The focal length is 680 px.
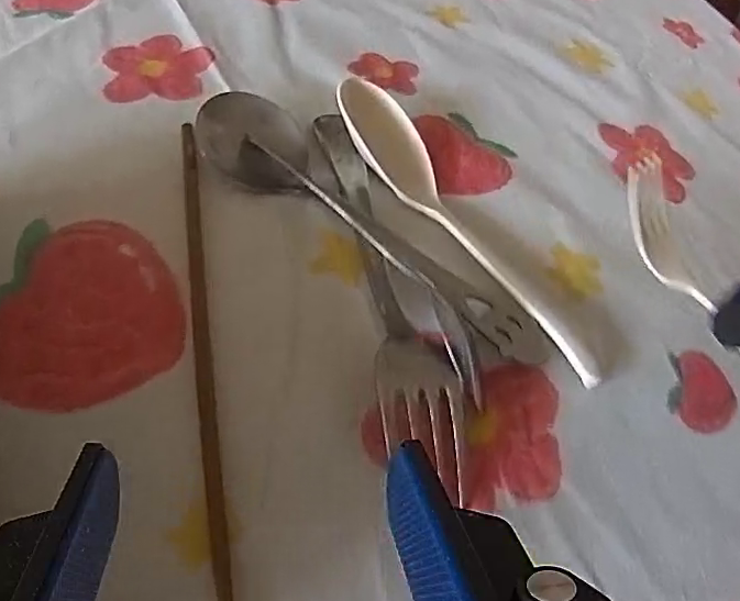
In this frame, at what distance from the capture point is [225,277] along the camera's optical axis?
0.762 feet

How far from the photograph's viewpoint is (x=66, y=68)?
11.25 inches

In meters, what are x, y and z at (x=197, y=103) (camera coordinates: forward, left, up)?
(0.282, 0.074, 0.087)

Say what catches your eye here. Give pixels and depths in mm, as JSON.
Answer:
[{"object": "metal fork", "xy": [417, 388], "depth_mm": 201}, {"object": "dark chopstick", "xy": [202, 376], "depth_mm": 209}, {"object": "cream spoon", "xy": [431, 200], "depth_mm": 265}]

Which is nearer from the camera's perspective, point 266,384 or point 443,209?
point 266,384

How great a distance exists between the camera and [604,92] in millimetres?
341

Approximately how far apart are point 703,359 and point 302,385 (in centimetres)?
16.0

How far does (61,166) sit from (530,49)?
0.253m

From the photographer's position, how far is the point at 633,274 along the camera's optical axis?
26.7 cm

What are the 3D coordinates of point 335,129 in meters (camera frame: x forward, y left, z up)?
(0.283, 0.013, 0.073)

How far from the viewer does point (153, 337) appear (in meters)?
0.214

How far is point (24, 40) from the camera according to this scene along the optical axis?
0.969 feet

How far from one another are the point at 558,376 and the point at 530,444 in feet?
0.098

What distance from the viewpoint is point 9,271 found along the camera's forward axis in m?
0.217

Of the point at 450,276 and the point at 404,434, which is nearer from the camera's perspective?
the point at 404,434

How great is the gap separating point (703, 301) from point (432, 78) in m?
0.164

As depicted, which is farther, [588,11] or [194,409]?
[588,11]

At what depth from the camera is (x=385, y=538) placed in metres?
0.190
